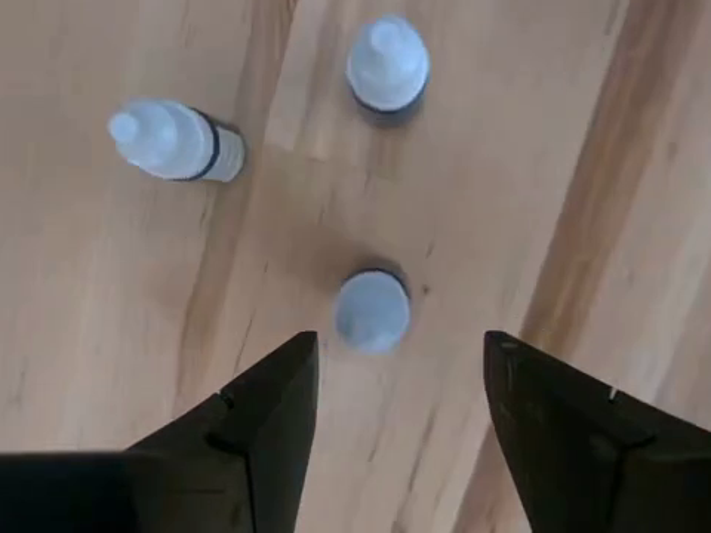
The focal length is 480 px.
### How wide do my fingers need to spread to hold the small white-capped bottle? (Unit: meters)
0.017 m

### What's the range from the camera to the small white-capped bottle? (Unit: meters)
0.108 m

